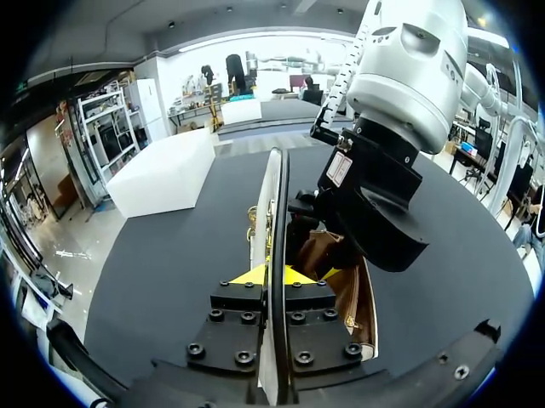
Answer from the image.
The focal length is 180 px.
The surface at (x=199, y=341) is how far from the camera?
roughly 5 cm
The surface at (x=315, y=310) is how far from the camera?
roughly 7 cm
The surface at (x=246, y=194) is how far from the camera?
roughly 52 cm
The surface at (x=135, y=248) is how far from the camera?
roughly 38 cm
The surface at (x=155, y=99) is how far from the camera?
roughly 370 cm
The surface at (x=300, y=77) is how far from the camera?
roughly 378 cm
